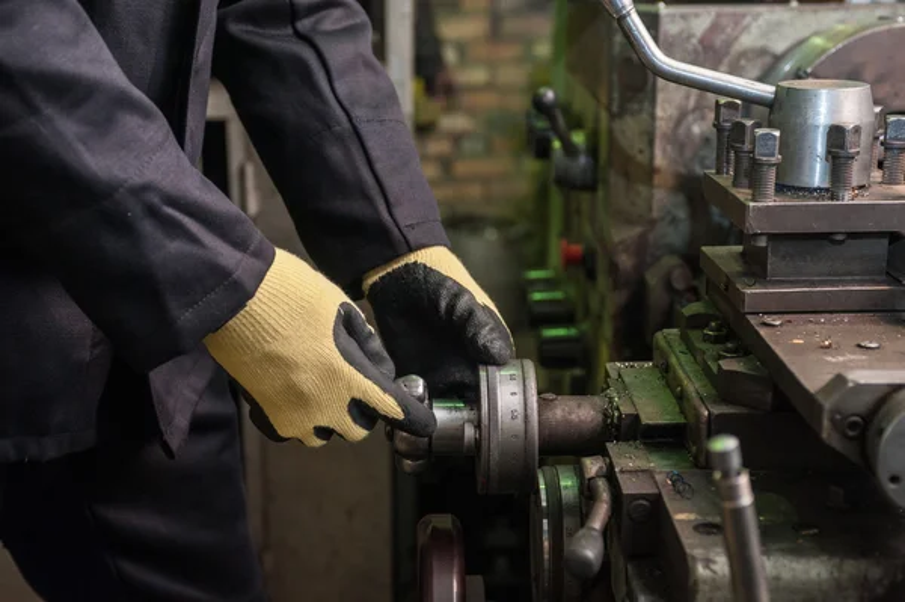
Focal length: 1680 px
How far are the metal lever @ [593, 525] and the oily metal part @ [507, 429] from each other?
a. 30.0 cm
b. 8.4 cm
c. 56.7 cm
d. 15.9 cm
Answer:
d.
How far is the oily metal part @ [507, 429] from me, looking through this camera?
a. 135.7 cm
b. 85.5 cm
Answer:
a.
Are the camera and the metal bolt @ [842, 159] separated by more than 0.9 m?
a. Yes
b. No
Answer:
a.
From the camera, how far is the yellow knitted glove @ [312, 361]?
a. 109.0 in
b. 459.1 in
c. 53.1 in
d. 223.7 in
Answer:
c.
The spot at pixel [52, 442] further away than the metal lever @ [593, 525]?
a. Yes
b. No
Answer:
a.
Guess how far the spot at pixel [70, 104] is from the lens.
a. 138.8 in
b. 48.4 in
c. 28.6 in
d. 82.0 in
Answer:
b.
